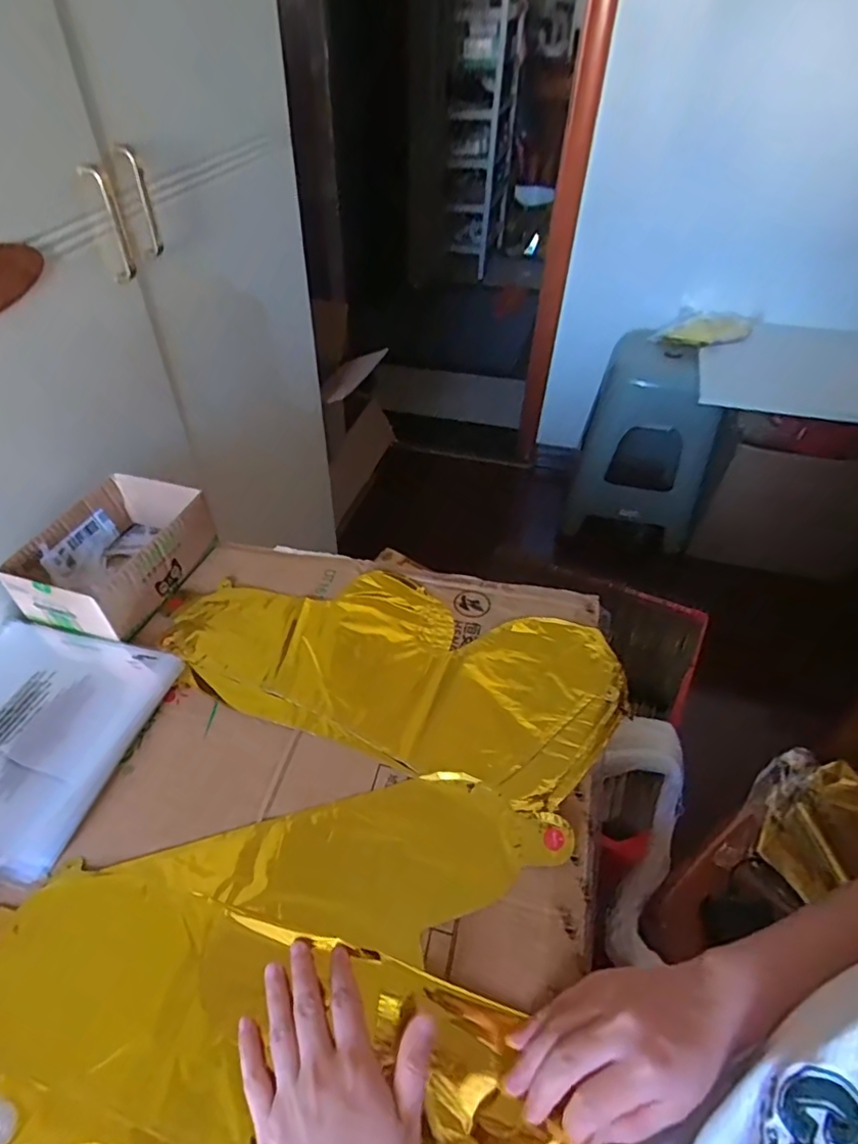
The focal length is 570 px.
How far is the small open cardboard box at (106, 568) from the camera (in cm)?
60.8
